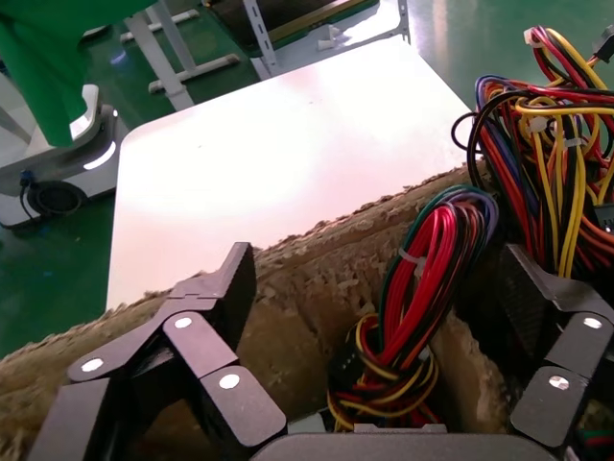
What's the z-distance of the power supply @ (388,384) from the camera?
0.187 m
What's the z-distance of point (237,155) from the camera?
0.725 m
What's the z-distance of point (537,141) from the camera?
0.153 m
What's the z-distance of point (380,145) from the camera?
0.647 m
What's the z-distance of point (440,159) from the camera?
0.596 m
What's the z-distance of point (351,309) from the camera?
0.216 m
